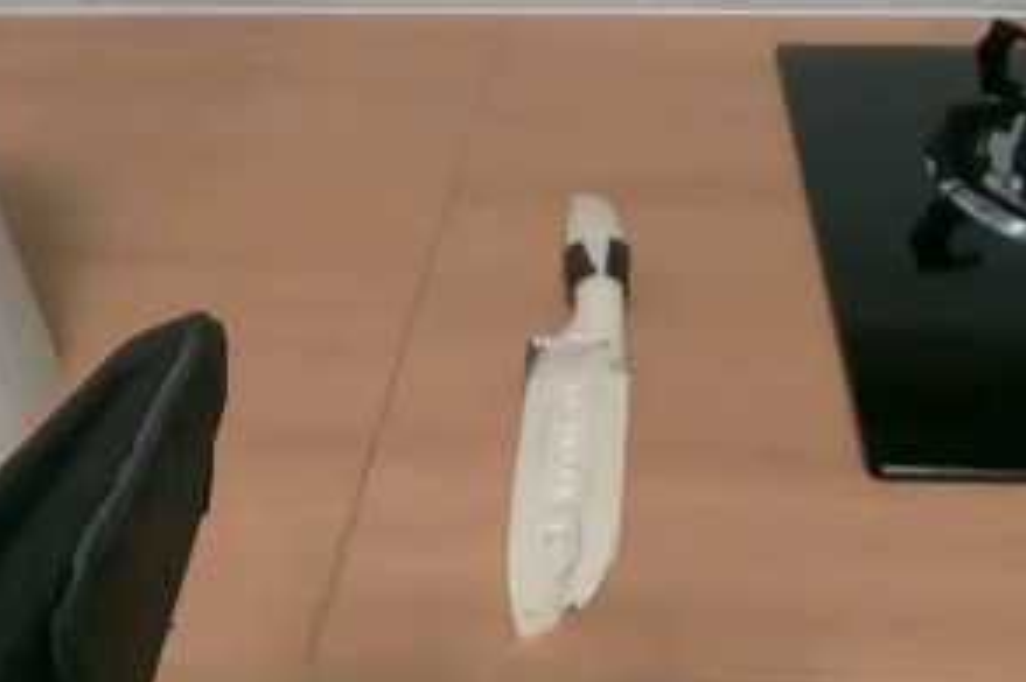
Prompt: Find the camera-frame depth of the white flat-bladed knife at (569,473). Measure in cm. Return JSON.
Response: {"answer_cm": 39.6}

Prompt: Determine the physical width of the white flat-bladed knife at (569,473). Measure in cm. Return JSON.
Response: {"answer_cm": 3.7}

